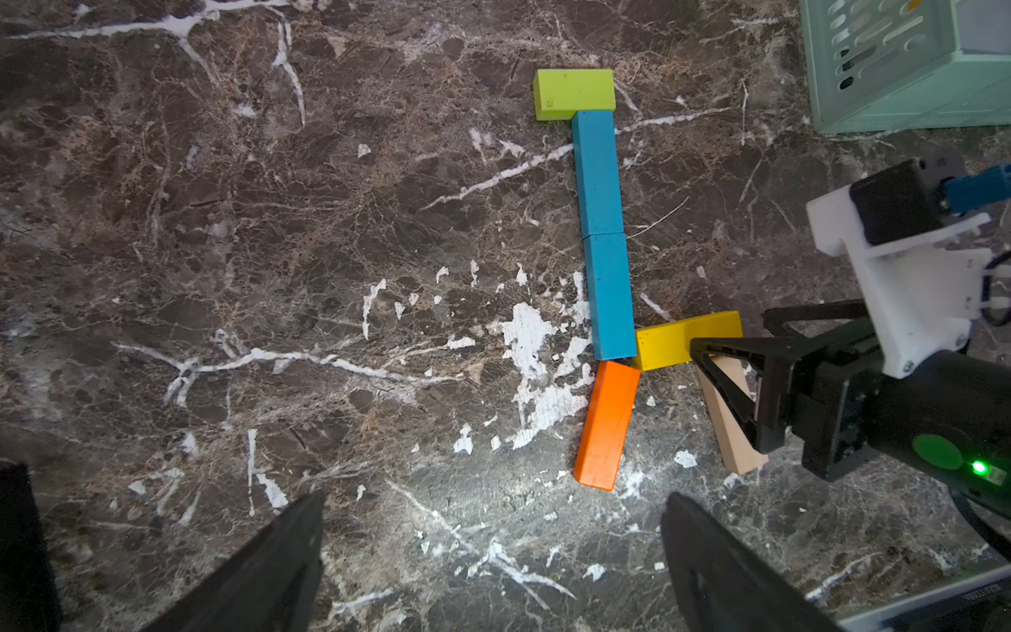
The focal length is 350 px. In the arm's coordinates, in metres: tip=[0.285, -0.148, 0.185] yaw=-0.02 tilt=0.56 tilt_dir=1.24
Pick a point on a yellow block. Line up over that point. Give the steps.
Yellow block: pixel (672, 341)
Spot straight below the gripper: (450, 404)
Offset right in the image ~ 0.172 m
Offset up in the image ~ 0.044 m
Image right, in the arm's axes = (cos(yaw), sin(yaw)) = (cos(-0.02), sin(-0.02)) = (1.000, -0.020)
Image up, in the arm's axes = (-sin(yaw), cos(yaw)) = (0.020, 1.000)
Move = offset right * image right + offset up * image up = 0.172 * (1.000, -0.020) + 0.044 * (0.020, 1.000) = (0.173, 0.041) m
Target = tip + move = (0.285, -0.148) + (0.173, 0.041) = (0.458, -0.107) m
Distance to move = sqrt(0.173**2 + 0.041**2) = 0.178 m
Lined up before the move (within 0.02 m)? 0.178 >= 0.02, so no
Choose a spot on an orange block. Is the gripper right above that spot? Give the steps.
Orange block: pixel (606, 425)
Spot straight below the gripper: (450, 404)
Offset right in the image ~ 0.118 m
Offset up in the image ~ -0.016 m
Image right, in the arm's axes = (cos(yaw), sin(yaw)) = (cos(-0.02), sin(-0.02)) = (1.000, -0.020)
Image up, in the arm's axes = (-sin(yaw), cos(yaw)) = (0.020, 1.000)
Move = offset right * image right + offset up * image up = 0.118 * (1.000, -0.020) + (-0.016) * (0.020, 1.000) = (0.118, -0.018) m
Target = tip + move = (0.285, -0.148) + (0.118, -0.018) = (0.403, -0.166) m
Distance to move = sqrt(0.118**2 + (-0.018)**2) = 0.119 m
Lined up (within 0.02 m)? 0.119 >= 0.02, so no
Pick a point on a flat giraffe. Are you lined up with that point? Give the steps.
Flat giraffe: pixel (606, 275)
Spot straight below the gripper: (450, 404)
Offset right in the image ~ 0.117 m
Offset up in the image ~ 0.091 m
Image right, in the arm's axes = (cos(yaw), sin(yaw)) = (cos(-0.02), sin(-0.02)) = (1.000, -0.020)
Image up, in the arm's axes = (-sin(yaw), cos(yaw)) = (0.020, 1.000)
Move = offset right * image right + offset up * image up = 0.117 * (1.000, -0.020) + 0.091 * (0.020, 1.000) = (0.119, 0.089) m
Target = tip + move = (0.285, -0.148) + (0.119, 0.089) = (0.404, -0.059) m
Distance to move = sqrt(0.119**2 + 0.089**2) = 0.149 m
Lined up (within 0.02 m)? 0.149 >= 0.02, so no
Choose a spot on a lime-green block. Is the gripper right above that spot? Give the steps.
Lime-green block: pixel (575, 93)
Spot straight below the gripper: (450, 404)
Offset right in the image ~ 0.092 m
Offset up in the image ~ 0.221 m
Image right, in the arm's axes = (cos(yaw), sin(yaw)) = (cos(-0.02), sin(-0.02)) = (1.000, -0.020)
Image up, in the arm's axes = (-sin(yaw), cos(yaw)) = (0.020, 1.000)
Move = offset right * image right + offset up * image up = 0.092 * (1.000, -0.020) + 0.221 * (0.020, 1.000) = (0.096, 0.219) m
Target = tip + move = (0.285, -0.148) + (0.096, 0.219) = (0.381, 0.071) m
Distance to move = sqrt(0.096**2 + 0.219**2) = 0.239 m
Lined up (within 0.02 m)? 0.239 >= 0.02, so no
